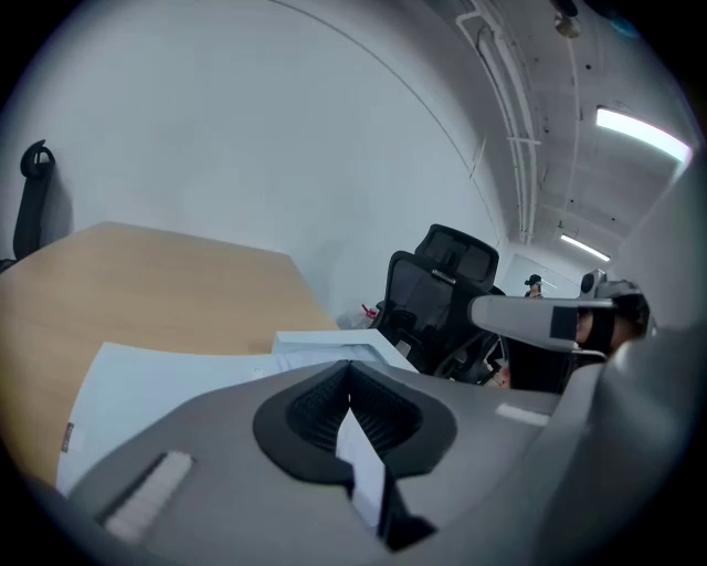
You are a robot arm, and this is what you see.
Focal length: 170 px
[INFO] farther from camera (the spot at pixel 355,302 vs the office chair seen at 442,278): The spot at pixel 355,302
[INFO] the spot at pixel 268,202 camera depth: 28.1 inches
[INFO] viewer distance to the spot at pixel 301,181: 29.3 inches
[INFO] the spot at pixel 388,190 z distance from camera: 40.5 inches
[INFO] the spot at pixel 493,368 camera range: 35.8 inches
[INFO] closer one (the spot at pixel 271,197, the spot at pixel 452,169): The spot at pixel 271,197
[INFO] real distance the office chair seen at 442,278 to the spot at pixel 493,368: 40.0 inches
